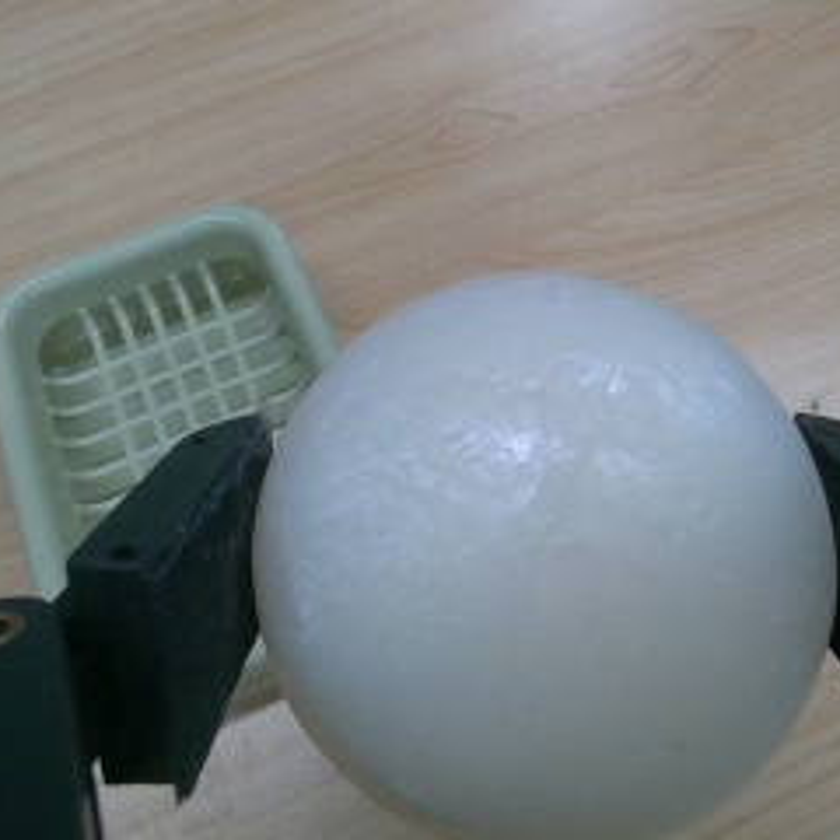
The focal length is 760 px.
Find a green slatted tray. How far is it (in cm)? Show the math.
Location: (152, 376)
Opposite edges: (5, 463), (290, 248)
Size in pixels = √((290 - 5)² + (463 - 248)²) = 357 px
Real size ≈ 8.9 cm
Depth = focal length × real size / size in pixels = 760 × 8.9 / 357 = 18.9 cm
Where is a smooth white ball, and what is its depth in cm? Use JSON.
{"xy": [540, 561], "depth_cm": 7.2}
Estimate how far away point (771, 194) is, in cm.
25.0
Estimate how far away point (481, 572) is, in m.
0.072
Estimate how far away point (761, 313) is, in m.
0.233
